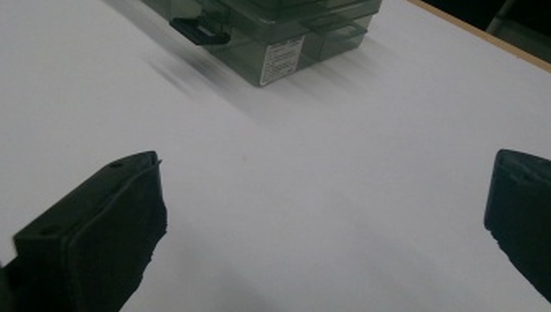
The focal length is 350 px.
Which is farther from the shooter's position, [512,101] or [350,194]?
[512,101]

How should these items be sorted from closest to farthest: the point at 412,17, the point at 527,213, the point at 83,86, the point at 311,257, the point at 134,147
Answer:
the point at 527,213 < the point at 311,257 < the point at 134,147 < the point at 83,86 < the point at 412,17

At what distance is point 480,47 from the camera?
35.8 cm

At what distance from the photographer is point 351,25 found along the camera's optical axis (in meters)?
0.25

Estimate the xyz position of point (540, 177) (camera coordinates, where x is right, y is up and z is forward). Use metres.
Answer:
(0.056, -0.005, 0.071)

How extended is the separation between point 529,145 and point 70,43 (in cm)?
32.0

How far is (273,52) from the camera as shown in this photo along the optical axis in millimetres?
212

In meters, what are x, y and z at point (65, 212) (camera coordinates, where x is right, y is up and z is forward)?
(-0.036, -0.010, 0.064)

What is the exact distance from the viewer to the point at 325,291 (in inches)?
5.58

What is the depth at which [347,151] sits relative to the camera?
20.3 cm

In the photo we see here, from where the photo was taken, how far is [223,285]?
136mm

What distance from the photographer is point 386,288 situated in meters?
0.15

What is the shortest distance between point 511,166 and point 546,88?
329 mm

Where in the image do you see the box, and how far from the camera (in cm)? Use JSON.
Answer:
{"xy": [246, 4], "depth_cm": 20.6}

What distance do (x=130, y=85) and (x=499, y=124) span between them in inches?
10.23

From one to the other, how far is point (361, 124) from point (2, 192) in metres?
0.18

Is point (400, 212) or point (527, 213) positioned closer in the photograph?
point (527, 213)

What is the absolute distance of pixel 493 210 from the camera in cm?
8.5
